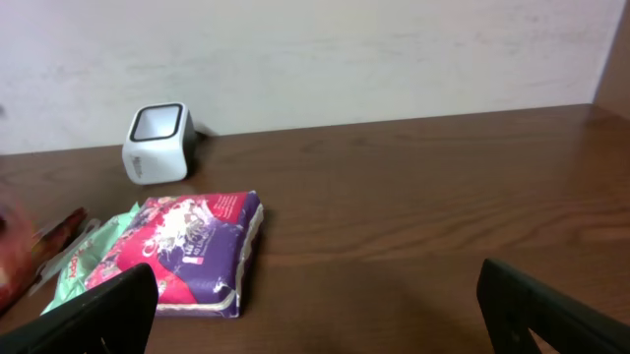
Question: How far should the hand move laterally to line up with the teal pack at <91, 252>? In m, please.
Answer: 0.200 meters to the left

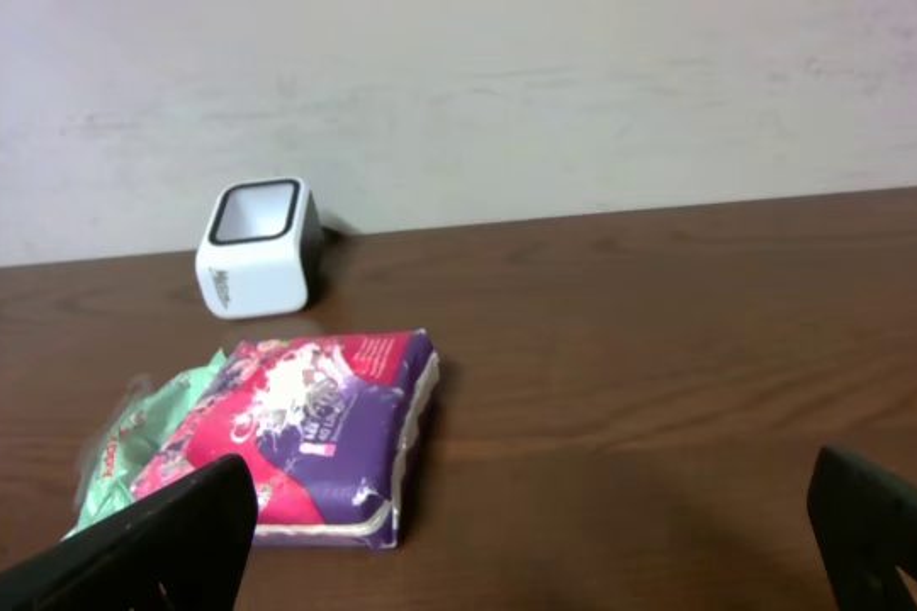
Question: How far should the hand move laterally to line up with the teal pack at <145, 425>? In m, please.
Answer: 0.202 meters to the left

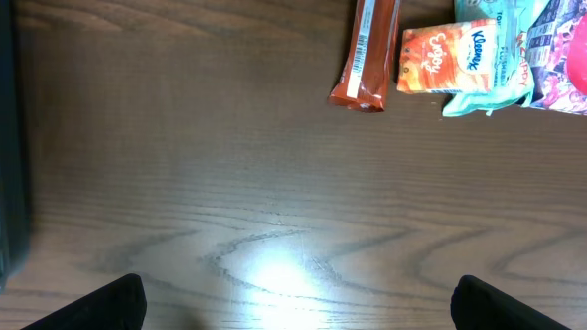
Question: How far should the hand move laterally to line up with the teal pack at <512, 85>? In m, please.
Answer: 0.179 meters to the right

